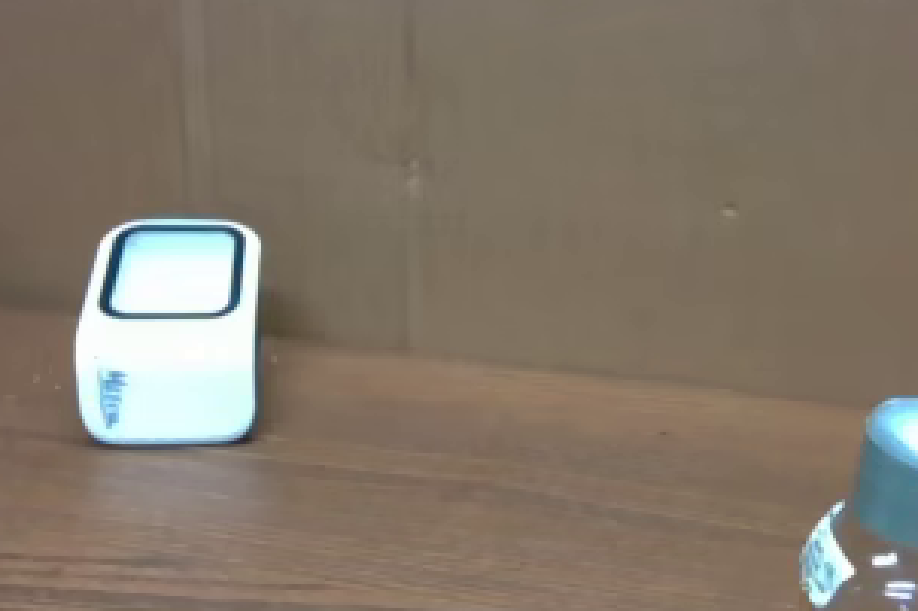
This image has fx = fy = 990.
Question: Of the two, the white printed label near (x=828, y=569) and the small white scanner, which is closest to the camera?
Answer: the white printed label

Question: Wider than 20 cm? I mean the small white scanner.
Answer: no

